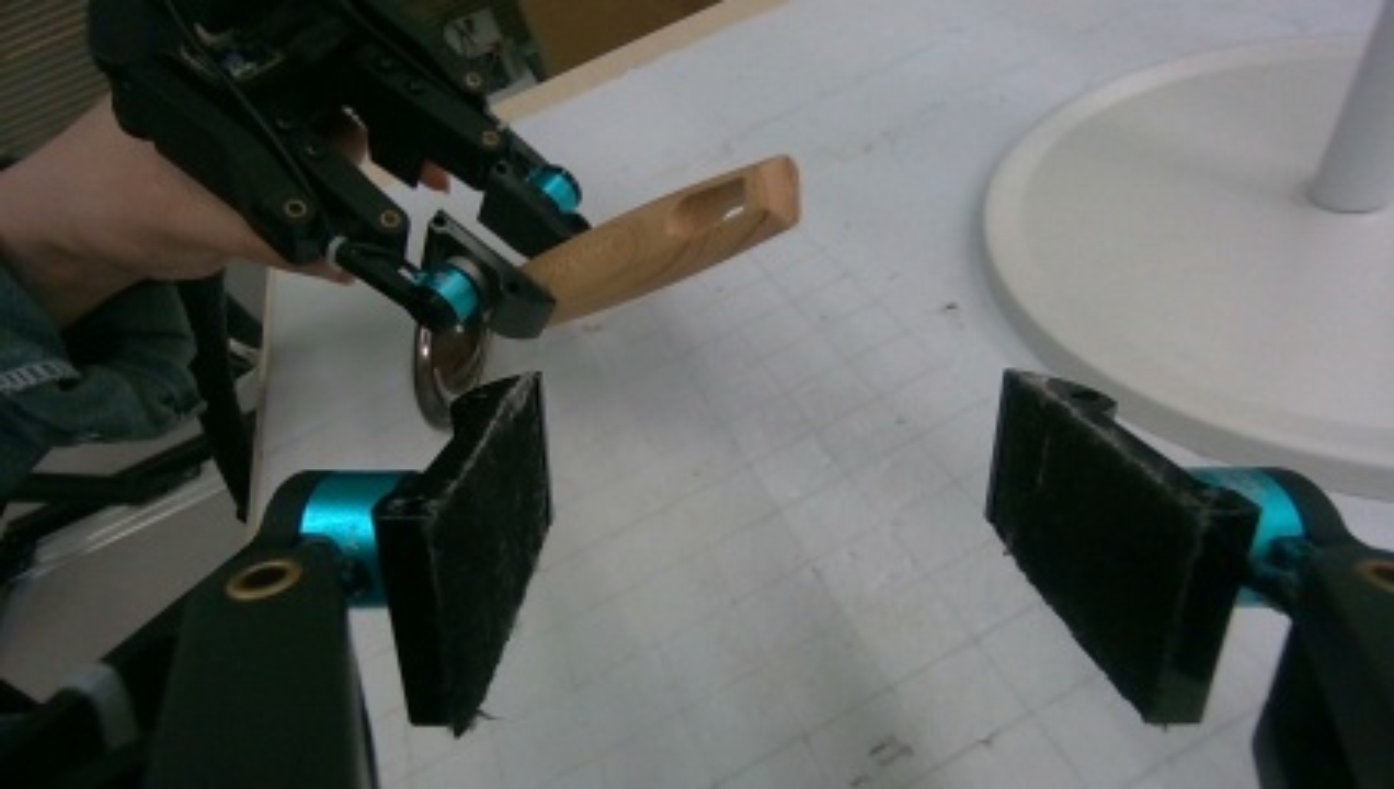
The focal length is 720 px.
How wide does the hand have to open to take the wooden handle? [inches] Somewhere near 0.8 inches.
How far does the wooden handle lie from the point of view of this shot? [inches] The camera is 6.8 inches from the wooden handle.
